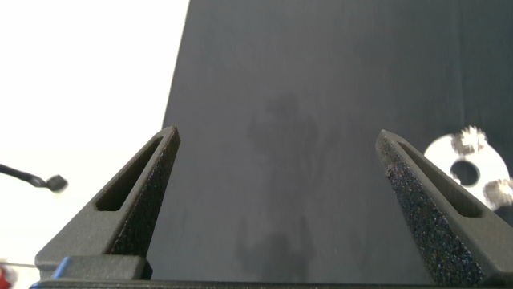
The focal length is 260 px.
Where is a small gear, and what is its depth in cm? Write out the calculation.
Location: (469, 141)
Edges: (454, 149), (484, 132)
Size in the image = √((484 - 454)² + (149 - 132)²) = 34 px
Actual size ≈ 6.6 cm
Distance = focal length × actual size / size in the image = 260 × 6.6 / 34 = 50.5 cm
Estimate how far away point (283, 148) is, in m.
0.508
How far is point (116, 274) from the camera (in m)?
0.062
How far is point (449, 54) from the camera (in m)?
0.537
